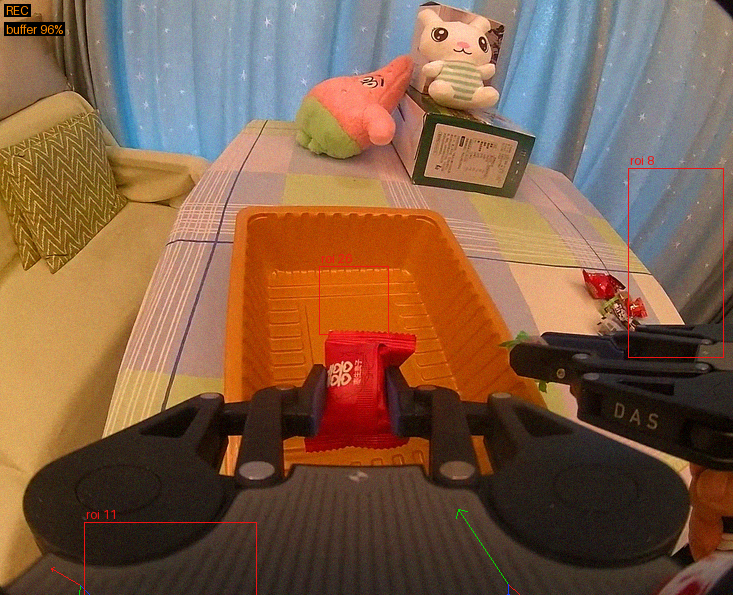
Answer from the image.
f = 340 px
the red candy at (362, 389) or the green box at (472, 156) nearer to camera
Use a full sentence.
Depth-wise, of the red candy at (362, 389) and the green box at (472, 156), the nearer is the red candy.

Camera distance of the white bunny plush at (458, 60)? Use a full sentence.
The distance from the camera to the white bunny plush at (458, 60) comes out to 16.9 inches.

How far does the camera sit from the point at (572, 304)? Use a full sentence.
Relative to the camera, the point at (572, 304) sits at a depth of 15.5 inches.

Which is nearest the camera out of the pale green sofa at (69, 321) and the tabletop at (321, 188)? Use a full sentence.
Comparing the pale green sofa at (69, 321) with the tabletop at (321, 188), the nearer to the camera is the tabletop.

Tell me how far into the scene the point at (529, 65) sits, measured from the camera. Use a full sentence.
From where the picture was taken, the point at (529, 65) is about 26.0 inches away.

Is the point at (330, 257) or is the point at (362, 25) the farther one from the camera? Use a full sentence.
Out of the point at (330, 257) and the point at (362, 25), the one further from the camera is the point at (362, 25).

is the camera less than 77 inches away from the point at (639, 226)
yes

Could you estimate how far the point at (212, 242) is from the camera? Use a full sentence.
From where the picture was taken, the point at (212, 242) is about 14.6 inches away.

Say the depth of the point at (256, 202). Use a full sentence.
The distance from the camera to the point at (256, 202) comes out to 17.3 inches.

